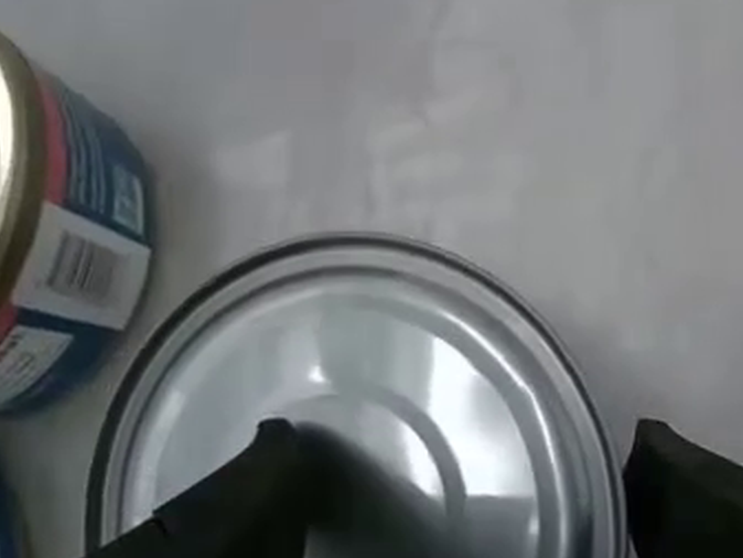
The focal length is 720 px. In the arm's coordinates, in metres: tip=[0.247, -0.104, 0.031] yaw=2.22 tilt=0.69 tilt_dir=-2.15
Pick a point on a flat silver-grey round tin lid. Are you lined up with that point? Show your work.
Flat silver-grey round tin lid: at (358, 453)
Spot straight below the gripper: (465, 462)
Offset right in the image ≈ -0.015 m
Offset up in the image ≈ 0.001 m
Image right, in the arm's axes = (cos(yaw), sin(yaw)) = (cos(2.22), sin(2.22)) = (-0.605, 0.797)
Image up, in the arm's axes = (-sin(yaw), cos(yaw)) = (-0.797, -0.605)
Move = offset right * image right + offset up * image up = -0.015 * (-0.605, 0.797) + 0.001 * (-0.797, -0.605) = (0.008, -0.013) m
New position = tip + move = (0.247, -0.104) + (0.008, -0.013) = (0.255, -0.117) m
Distance to move = sqrt(0.008^2 + (-0.013)^2) = 0.015 m
Lined up (within 0.02 m)? 0.015 < 0.02, so yes
